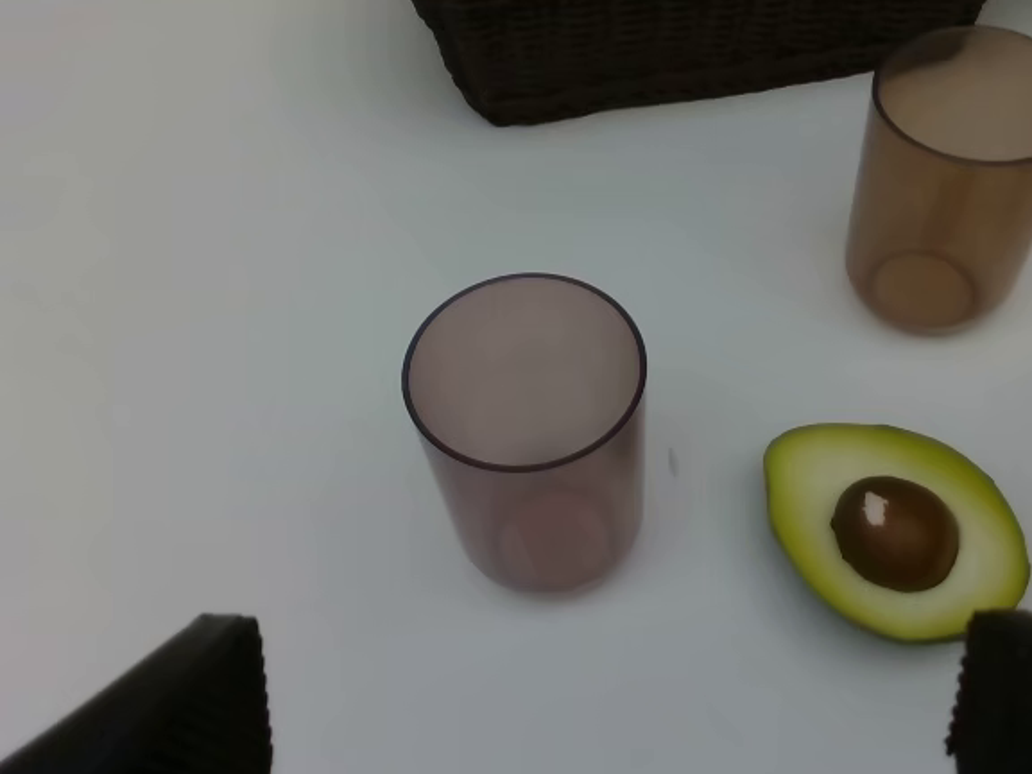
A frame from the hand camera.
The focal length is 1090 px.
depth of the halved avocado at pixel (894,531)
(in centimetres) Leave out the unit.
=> 34.0
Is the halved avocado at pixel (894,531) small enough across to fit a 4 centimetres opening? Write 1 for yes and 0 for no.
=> 0
